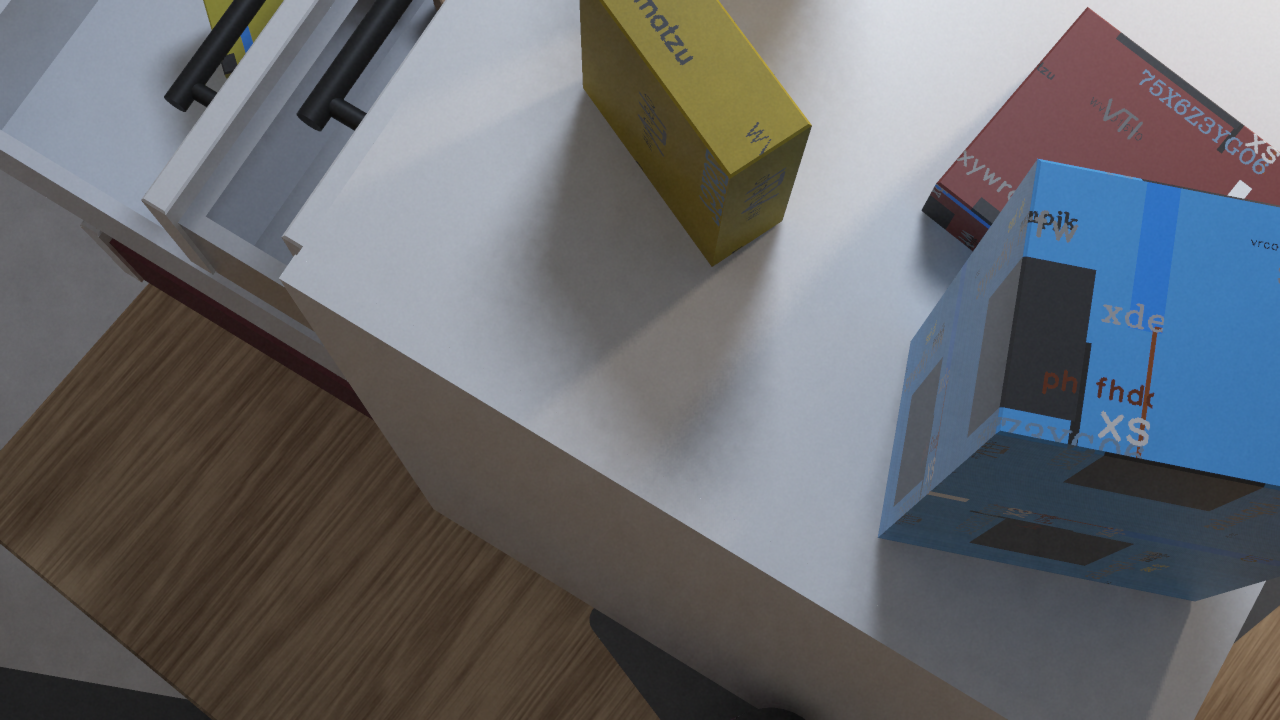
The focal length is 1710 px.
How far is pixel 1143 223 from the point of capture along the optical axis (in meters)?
0.39

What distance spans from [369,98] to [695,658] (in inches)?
14.42

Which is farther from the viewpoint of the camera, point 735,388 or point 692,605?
point 692,605

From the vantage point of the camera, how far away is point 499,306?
1.826 ft

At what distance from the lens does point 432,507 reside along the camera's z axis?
1037 mm

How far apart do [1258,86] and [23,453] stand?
0.77 m

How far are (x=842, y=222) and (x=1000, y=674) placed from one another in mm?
153

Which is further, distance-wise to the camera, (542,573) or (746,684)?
(542,573)

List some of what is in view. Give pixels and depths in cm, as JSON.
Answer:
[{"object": "box", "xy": [695, 114], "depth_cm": 48.0}]

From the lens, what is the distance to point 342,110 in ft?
2.05

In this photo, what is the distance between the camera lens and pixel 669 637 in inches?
36.42

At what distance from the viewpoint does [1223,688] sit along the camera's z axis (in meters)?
1.03

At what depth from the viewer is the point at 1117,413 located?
1.232 ft

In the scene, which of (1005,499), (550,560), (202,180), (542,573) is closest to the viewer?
(1005,499)

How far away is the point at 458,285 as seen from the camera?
55.8cm

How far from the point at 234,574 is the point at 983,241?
2.278ft

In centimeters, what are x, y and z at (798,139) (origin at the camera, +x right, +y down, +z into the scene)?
(4.5, -6.2, 48.5)

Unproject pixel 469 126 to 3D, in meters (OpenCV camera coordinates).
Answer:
(-0.057, -0.078, 0.571)
